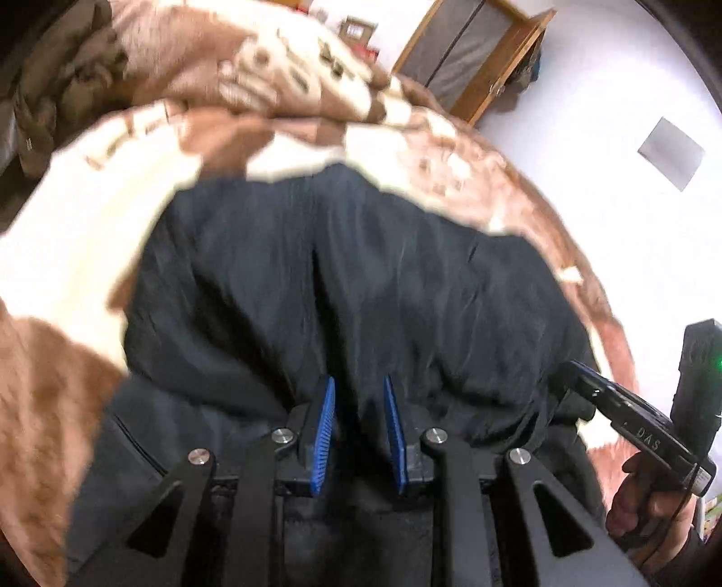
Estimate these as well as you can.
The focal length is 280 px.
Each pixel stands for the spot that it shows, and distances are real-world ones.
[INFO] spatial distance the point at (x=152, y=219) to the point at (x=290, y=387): 217 millimetres
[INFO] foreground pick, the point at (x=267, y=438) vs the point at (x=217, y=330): The point at (x=267, y=438)
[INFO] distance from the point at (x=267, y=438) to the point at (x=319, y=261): 94 millimetres
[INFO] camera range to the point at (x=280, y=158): 321 millimetres
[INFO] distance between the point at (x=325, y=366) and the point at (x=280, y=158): 307 millimetres
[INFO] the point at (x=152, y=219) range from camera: 203 millimetres
